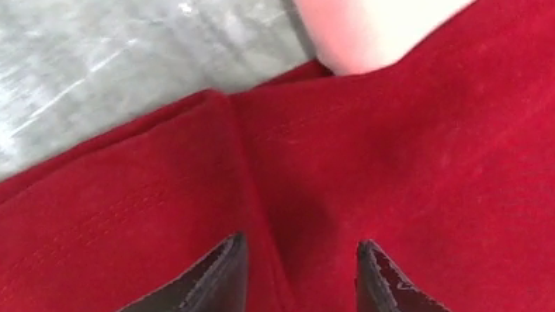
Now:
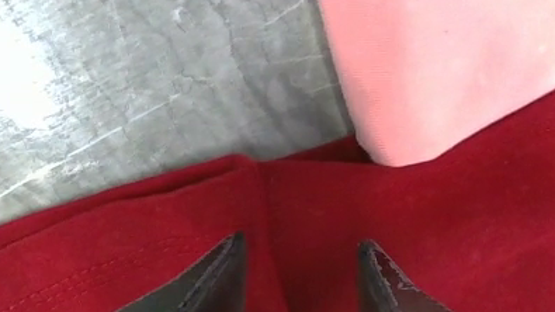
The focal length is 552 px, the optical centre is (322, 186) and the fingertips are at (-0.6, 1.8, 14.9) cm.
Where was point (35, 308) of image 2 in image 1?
[21, 278]
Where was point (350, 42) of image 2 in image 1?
out of view
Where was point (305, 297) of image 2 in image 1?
[291, 227]
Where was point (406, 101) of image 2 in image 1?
[361, 12]
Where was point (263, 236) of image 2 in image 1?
[243, 169]
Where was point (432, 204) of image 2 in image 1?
[397, 115]
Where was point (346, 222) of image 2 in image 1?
[320, 147]
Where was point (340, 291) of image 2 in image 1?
[324, 216]
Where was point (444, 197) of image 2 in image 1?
[405, 108]
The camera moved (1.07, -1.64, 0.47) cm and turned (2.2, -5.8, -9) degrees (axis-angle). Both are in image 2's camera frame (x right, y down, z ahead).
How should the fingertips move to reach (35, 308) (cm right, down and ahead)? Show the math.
Same point in image 1: (21, 278)
Lens distortion: small
With the camera's turn undone = (21, 278) rotated by (-2.2, 5.8, 9) degrees = (77, 253)
Disparity in y = 253 - 308 = -55 px
Pixels from centre = 253 - 186 = 67 px
Depth = (focal length · move down - pixels from centre · move ahead) / disparity = (552 · (-1.64) - 67 · 0.47) / (-55) = (-905.28 - 31.49) / (-55) = -936.77 / (-55) = 17.0 cm
Right of the camera = (x - centre x) · depth / focal length = (35 - 322) · 17.0 / 552 = -8.8 cm
Down from the camera = (y - centre y) · depth / focal length = (308 - 186) · 17.0 / 552 = 3.8 cm
From the fingertips = (right, down, depth) - fingertips = (-8.8, 3.8, 17.0) - (-0.6, 1.8, 14.9) = (-8.2, 2.0, 2.1) cm
Is that point where the fingertips would close? no
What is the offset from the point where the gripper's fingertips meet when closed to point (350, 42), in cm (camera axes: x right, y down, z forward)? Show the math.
Same point in image 1: out of view, so can't triangulate
Depth ≈ 13.9 cm
Right of the camera = (x - centre x) · depth / focal length = (350 - 322) · 13.9 / 552 = 0.7 cm
Down from the camera = (y - centre y) · depth / focal length = (42 - 186) · 13.9 / 552 = -3.6 cm
From the fingertips = (right, down, depth) - fingertips = (0.7, -3.6, 13.9) - (-0.6, 1.8, 14.9) = (1.3, -5.4, -1.0) cm
Is that point where the fingertips would close? no
